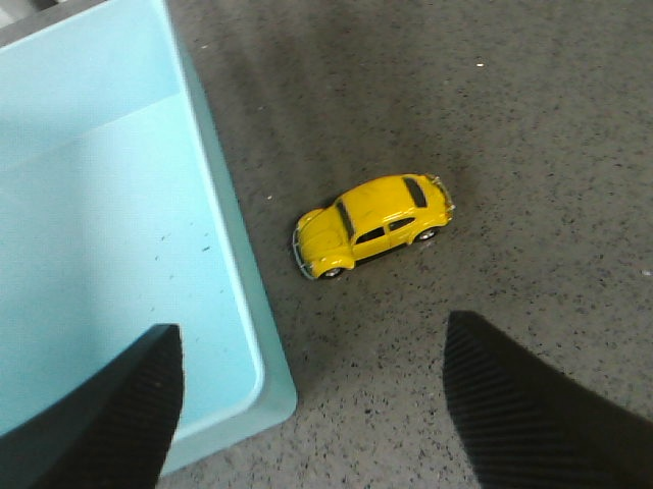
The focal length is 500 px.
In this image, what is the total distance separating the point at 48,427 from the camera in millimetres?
72

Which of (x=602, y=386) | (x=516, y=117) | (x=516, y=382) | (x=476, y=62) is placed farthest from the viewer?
(x=476, y=62)

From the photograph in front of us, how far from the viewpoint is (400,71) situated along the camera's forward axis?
419mm

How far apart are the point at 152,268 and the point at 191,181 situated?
77 millimetres

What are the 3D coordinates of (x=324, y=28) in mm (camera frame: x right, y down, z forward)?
(-2, -178, 462)

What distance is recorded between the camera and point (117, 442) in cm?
8.0

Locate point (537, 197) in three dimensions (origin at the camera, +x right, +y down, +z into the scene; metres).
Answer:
(0.144, -0.017, 0.345)

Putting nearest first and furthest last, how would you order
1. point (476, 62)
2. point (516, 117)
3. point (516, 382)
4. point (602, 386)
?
point (516, 382) → point (602, 386) → point (516, 117) → point (476, 62)

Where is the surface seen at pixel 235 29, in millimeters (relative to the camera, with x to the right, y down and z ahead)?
(-89, -187, 487)

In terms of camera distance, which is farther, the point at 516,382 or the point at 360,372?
the point at 360,372

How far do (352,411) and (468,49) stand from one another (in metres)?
0.30

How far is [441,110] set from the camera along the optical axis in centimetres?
39.4

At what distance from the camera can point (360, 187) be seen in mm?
336

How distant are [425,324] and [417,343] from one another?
1.4cm

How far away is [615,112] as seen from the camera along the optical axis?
0.36 meters

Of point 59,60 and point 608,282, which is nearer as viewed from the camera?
point 608,282

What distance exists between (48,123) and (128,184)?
0.09 metres

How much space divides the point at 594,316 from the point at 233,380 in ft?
0.75

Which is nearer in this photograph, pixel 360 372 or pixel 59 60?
pixel 360 372

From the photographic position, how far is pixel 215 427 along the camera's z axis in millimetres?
228

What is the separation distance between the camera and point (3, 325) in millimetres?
385

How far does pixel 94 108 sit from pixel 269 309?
0.25 meters

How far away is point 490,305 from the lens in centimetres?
32.0
